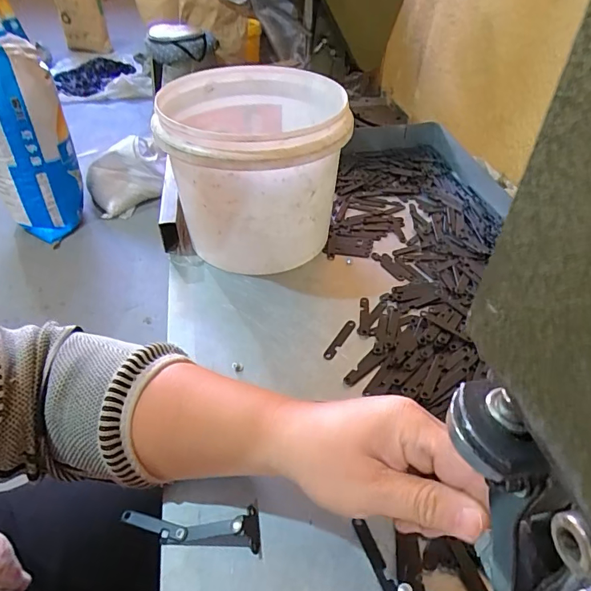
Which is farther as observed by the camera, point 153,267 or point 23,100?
point 153,267

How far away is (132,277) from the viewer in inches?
70.87

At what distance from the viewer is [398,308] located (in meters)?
0.44

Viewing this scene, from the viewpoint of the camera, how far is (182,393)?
0.29m

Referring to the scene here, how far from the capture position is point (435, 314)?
419mm

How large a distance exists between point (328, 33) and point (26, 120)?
138.4 cm

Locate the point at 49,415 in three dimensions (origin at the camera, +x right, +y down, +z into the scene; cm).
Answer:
(-16.1, 7.8, 29.4)

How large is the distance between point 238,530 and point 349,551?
71mm

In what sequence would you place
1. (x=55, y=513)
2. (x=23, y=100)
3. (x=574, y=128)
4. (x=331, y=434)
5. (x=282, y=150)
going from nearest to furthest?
(x=574, y=128) → (x=331, y=434) → (x=282, y=150) → (x=55, y=513) → (x=23, y=100)

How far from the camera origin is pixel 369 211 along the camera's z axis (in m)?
0.57

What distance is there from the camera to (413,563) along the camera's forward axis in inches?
10.90

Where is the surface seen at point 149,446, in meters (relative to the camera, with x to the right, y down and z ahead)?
(-0.091, 0.094, 0.280)

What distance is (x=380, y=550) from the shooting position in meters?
0.28

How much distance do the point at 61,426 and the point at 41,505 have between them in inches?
11.30

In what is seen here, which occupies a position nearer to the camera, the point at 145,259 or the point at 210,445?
the point at 210,445

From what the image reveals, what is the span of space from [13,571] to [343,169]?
1.869 feet

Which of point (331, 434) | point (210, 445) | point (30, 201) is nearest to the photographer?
point (331, 434)

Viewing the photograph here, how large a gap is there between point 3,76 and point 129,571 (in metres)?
1.55

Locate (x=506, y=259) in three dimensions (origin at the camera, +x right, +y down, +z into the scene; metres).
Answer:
(0.039, -0.007, 0.083)

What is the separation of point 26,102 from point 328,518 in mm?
1721

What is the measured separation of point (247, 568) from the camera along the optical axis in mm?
275

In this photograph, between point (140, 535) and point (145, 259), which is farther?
point (145, 259)

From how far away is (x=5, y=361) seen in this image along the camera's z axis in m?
0.29
